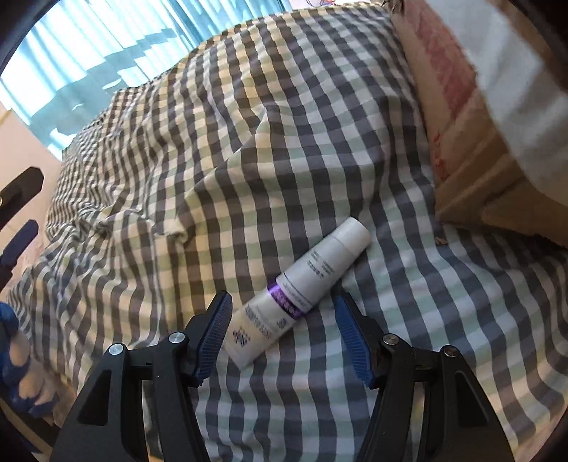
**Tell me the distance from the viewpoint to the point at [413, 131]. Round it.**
10 cm

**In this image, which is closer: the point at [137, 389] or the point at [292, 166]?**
The point at [137, 389]

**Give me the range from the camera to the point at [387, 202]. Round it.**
11 cm

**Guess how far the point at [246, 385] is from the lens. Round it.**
10 cm

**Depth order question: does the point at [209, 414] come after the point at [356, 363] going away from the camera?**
Yes

